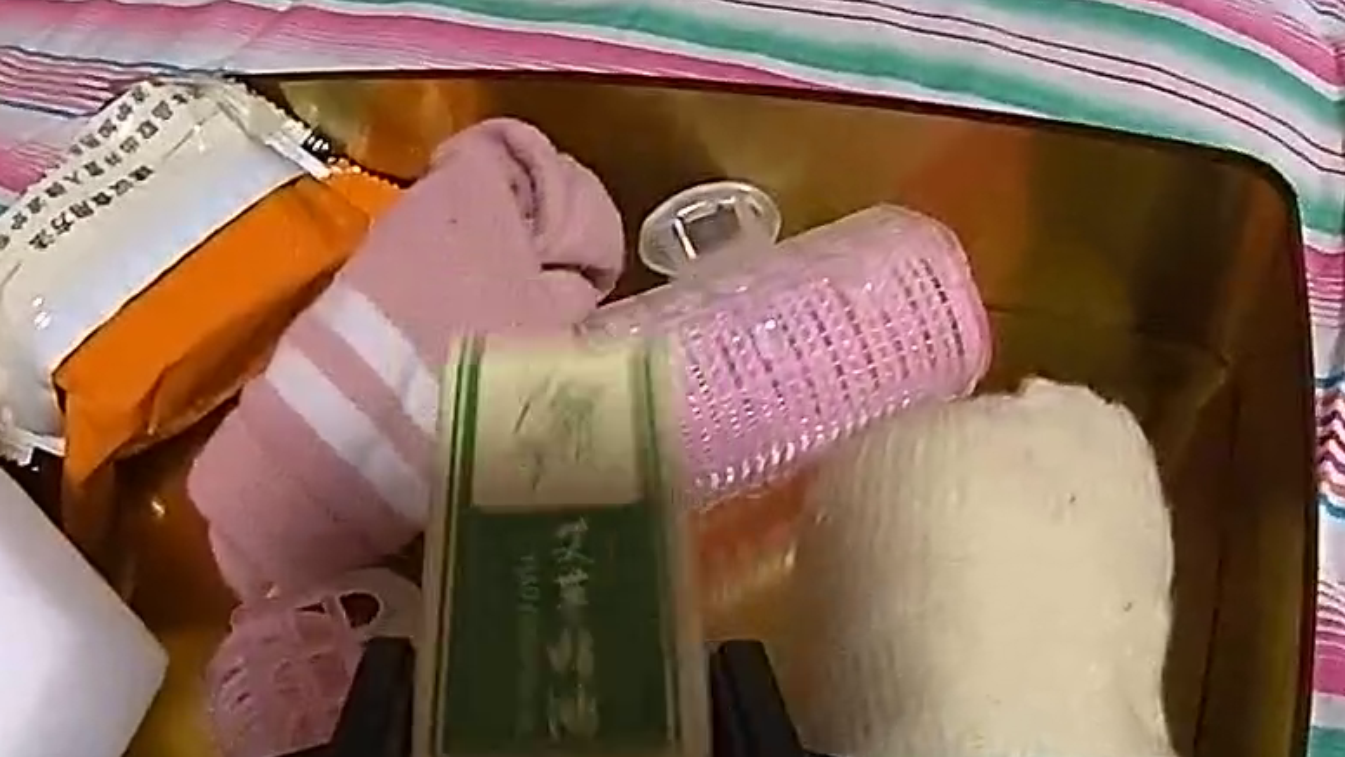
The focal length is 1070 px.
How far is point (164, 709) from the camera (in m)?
0.20
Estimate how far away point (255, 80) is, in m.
0.25
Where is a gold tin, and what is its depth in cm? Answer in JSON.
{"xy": [1283, 386], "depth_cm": 13.1}
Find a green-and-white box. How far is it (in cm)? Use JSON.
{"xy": [563, 610], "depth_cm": 10.6}
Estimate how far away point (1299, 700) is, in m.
0.10
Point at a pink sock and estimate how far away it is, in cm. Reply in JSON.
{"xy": [387, 353], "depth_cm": 18.2}
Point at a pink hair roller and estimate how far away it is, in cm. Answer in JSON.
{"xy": [820, 335], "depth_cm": 16.9}
